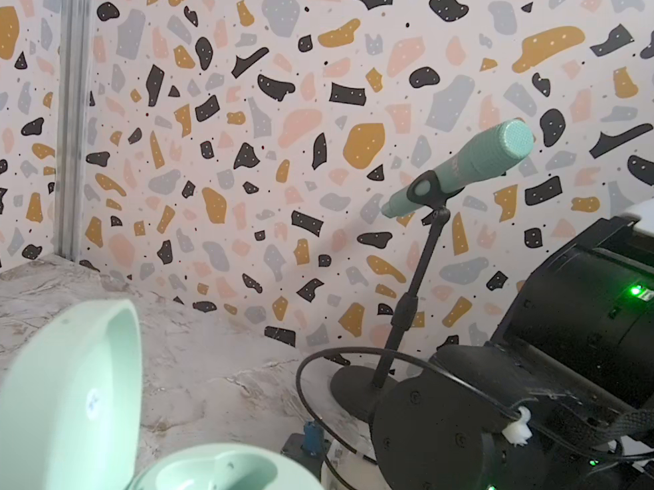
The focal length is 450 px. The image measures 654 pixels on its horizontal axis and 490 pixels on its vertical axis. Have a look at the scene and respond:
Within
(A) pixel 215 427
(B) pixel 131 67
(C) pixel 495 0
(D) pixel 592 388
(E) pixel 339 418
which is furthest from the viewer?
(B) pixel 131 67

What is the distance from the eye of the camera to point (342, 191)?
0.720m

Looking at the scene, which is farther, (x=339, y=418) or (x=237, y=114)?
(x=237, y=114)

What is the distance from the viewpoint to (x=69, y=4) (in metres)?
0.667

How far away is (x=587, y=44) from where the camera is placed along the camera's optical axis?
2.148ft

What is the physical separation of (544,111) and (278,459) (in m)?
0.678

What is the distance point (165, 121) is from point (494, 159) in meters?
0.507

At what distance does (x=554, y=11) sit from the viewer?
0.653 metres

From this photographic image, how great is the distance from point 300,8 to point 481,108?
0.926 feet

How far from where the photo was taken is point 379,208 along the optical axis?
721mm

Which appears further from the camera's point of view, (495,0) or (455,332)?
(455,332)

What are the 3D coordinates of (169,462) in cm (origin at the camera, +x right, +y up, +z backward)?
(-3.3, -4.2, -8.4)

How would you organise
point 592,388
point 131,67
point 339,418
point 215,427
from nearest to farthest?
1. point 592,388
2. point 215,427
3. point 339,418
4. point 131,67

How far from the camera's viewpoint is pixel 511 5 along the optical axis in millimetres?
657

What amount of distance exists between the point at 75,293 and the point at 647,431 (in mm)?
670

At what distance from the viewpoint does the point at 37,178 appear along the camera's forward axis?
686mm

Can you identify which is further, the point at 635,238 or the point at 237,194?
the point at 237,194

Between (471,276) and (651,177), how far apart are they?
0.228m

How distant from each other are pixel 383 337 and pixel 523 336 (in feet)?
1.619

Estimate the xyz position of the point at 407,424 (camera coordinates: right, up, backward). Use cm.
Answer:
(3.6, -8.1, -21.8)

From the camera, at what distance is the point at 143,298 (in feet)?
2.257

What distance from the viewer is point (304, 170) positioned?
2.370 feet

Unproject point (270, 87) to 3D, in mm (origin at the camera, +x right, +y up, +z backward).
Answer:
(-94, 221, -705)
